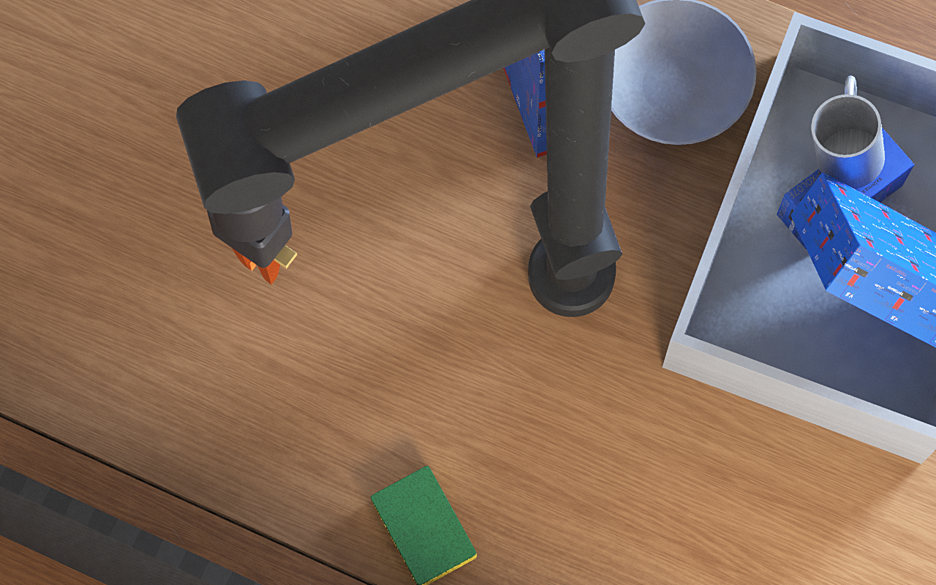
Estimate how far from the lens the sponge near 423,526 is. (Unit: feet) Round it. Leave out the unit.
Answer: 7
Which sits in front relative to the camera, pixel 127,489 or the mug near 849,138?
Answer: mug near 849,138
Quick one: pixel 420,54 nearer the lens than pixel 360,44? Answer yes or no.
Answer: Yes
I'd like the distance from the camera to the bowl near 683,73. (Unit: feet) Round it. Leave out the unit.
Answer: 8
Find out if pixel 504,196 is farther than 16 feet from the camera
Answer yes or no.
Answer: No
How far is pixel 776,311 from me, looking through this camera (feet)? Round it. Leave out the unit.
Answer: 7
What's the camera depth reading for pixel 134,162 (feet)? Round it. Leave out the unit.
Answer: 8
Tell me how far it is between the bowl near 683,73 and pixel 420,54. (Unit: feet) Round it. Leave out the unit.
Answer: 3
